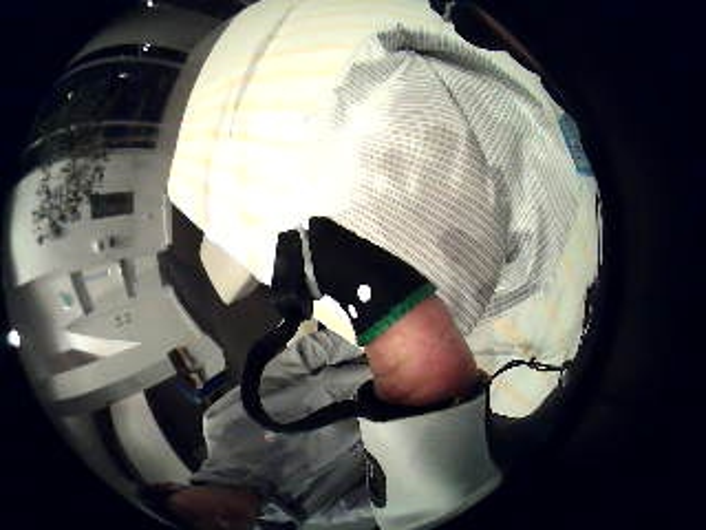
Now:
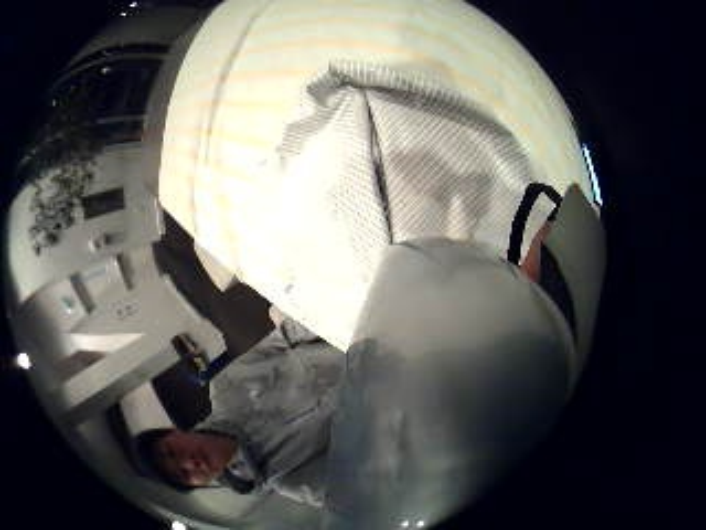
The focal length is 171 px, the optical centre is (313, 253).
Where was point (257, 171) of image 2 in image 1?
[295, 134]
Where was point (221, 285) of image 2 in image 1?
[227, 298]
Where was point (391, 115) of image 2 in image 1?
[456, 75]
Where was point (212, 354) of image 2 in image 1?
[211, 371]
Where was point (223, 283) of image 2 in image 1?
[230, 293]
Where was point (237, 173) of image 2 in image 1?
[267, 141]
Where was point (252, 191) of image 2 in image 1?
[287, 157]
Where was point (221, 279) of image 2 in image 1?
[227, 290]
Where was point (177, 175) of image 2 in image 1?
[191, 161]
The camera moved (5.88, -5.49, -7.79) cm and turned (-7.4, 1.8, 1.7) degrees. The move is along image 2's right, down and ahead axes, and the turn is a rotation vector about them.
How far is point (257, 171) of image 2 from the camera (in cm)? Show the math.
Same point in image 1: (295, 134)
Lens distortion: too large to triangulate
Depth by eye ≈ 26.4 cm
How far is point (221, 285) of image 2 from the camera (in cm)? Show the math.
Same point in image 1: (227, 298)
Lens distortion: too large to triangulate
Depth by eye ≈ 113.7 cm
